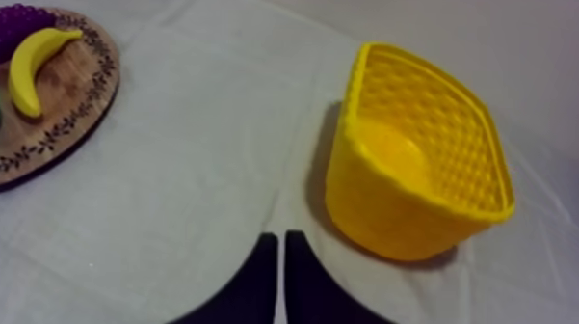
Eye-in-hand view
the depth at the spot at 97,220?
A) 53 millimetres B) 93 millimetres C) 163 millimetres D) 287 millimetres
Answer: D)
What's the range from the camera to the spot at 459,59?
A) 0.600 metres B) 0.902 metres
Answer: A)
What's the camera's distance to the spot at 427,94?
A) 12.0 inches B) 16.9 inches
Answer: B)
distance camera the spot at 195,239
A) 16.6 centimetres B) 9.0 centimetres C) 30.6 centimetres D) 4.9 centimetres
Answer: C)
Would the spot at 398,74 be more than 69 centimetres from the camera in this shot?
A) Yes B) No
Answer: B)
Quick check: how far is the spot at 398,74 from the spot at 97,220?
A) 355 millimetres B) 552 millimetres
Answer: A)
